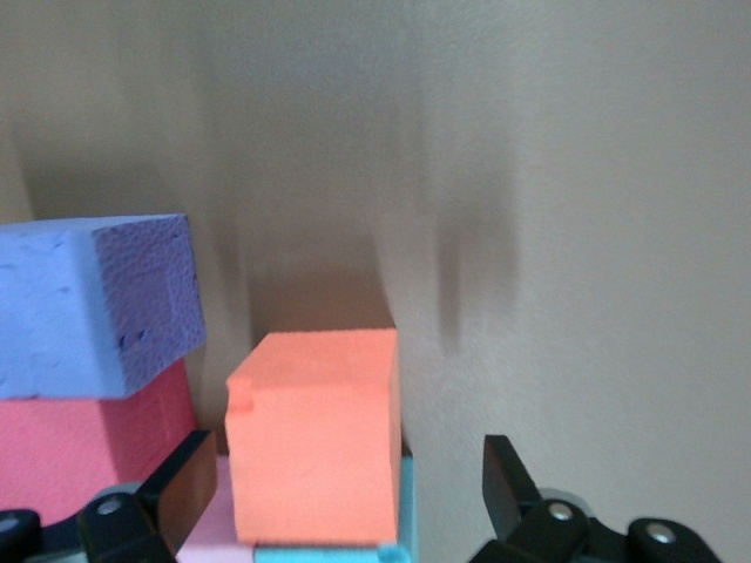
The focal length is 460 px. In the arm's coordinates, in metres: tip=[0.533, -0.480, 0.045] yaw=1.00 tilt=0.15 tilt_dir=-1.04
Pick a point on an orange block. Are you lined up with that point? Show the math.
Orange block: at (316, 453)
Going straight down, the gripper lands at: (350, 458)
Offset right in the picture ≈ -0.009 m
Offset up in the picture ≈ 0.011 m
Picture right, in the arm's axes = (cos(yaw), sin(yaw)) = (cos(1.00), sin(1.00)) = (0.540, 0.841)
Picture up, in the arm's axes = (-sin(yaw), cos(yaw)) = (-0.841, 0.540)
Move = offset right * picture right + offset up * picture up = -0.009 * (0.540, 0.841) + 0.011 * (-0.841, 0.540) = (-0.014, -0.002) m
Goal = tip + move = (0.533, -0.480) + (-0.014, -0.002) = (0.519, -0.482) m
Length of the move = sqrt((-0.014)^2 + (-0.002)^2) = 0.014 m
Lined up (within 0.02 m)? 0.014 < 0.02, so yes
